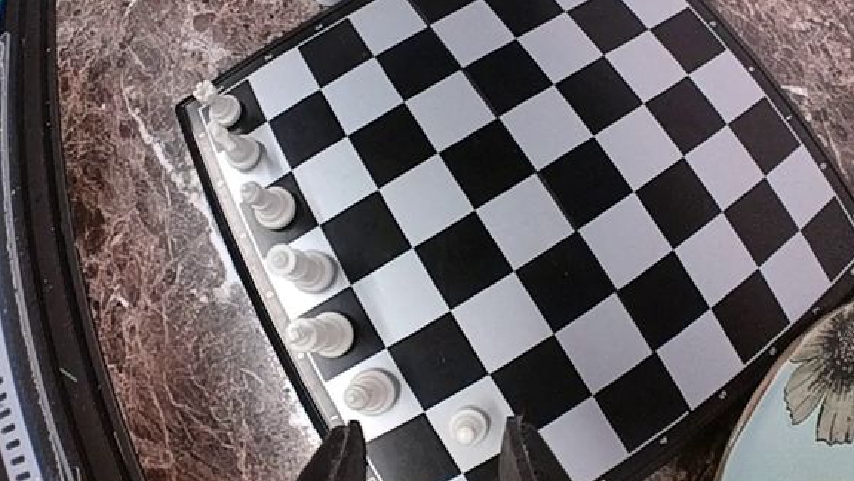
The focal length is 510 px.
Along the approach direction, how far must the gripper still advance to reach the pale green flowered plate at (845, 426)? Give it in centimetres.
roughly 4.6 centimetres
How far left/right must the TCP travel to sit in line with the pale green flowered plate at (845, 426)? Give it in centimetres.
right: 20.5 centimetres
